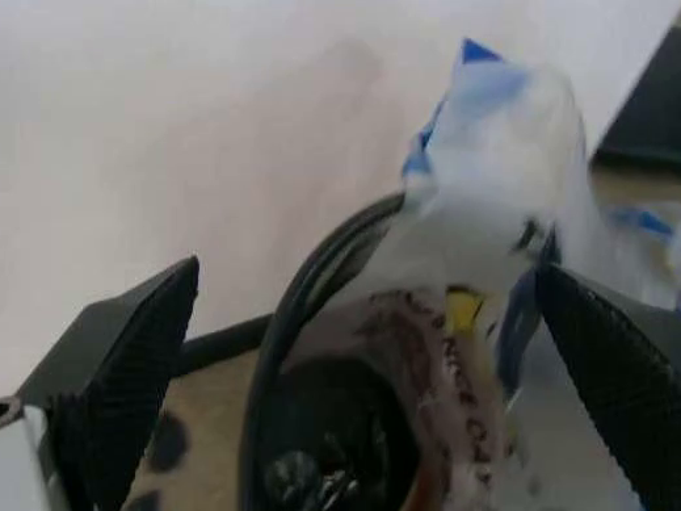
Is it the spot at pixel <26, 92> or the spot at pixel <345, 170> that's closer to the camera? Comparing the spot at pixel <26, 92> with the spot at pixel <345, 170>, the nearer to the camera is the spot at pixel <26, 92>.
Is it the spot at pixel <629, 145> or the spot at pixel <29, 91> that's farther from the camera? For the spot at pixel <629, 145> versus the spot at pixel <29, 91>, the deeper object is the spot at pixel <629, 145>.
Can you tell how far the spot at pixel <142, 111> is from the camera? Use centimeters. The picture puts the spot at pixel <142, 111> at a depth of 34.3cm.
How far is the spot at pixel <117, 116> from me, looking through this camera? Use centimeters. The z-distance from the camera to the spot at pixel <117, 116> is 33.7cm.
Along the viewing direction, how far away is the spot at pixel <36, 30>? Use centimeters. In this image, the depth of the spot at pixel <36, 30> is roughly 28.1cm.
Give the 3D distance separating the spot at pixel <142, 111> and the spot at pixel <345, 170>. Use centimeters. The distance separating the spot at pixel <142, 111> and the spot at pixel <345, 170> is roughly 21.4cm.
